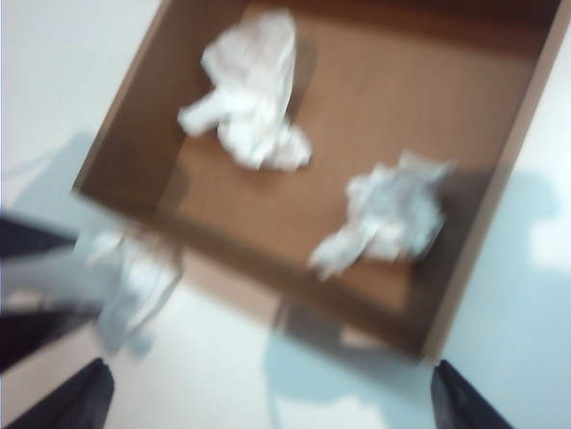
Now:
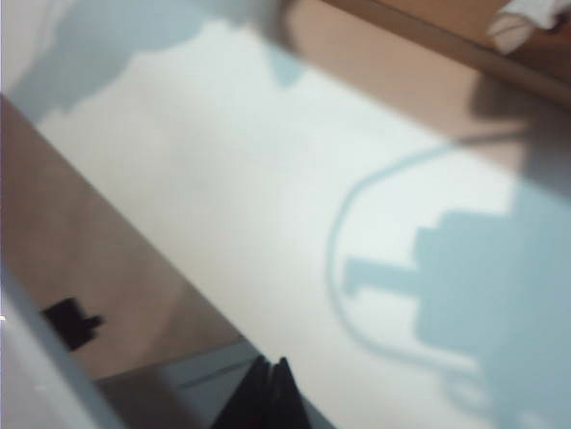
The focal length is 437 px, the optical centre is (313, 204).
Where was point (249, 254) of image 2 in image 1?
out of view
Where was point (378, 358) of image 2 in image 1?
out of view
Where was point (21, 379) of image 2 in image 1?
out of view
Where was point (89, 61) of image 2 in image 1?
out of view
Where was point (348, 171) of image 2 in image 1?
[215, 376]
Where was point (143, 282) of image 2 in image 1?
out of view
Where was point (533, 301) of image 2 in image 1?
out of view
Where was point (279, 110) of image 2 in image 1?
[151, 320]
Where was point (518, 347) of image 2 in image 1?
out of view
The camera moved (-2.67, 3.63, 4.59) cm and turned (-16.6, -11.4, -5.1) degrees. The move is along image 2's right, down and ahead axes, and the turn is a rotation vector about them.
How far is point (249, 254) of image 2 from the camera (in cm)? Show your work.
Match in image 1: out of view, so can't triangulate
Estimated depth ≈ 26.9 cm
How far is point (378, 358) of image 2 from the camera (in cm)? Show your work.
Match in image 1: out of view, so can't triangulate
Estimated depth ≈ 22.9 cm
